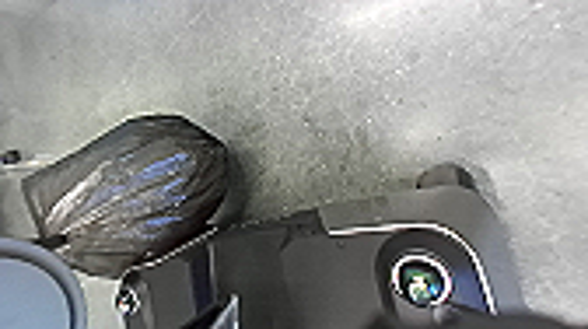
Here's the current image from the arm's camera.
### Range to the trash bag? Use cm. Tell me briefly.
54.0 centimetres, roughly.

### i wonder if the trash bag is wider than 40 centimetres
No.

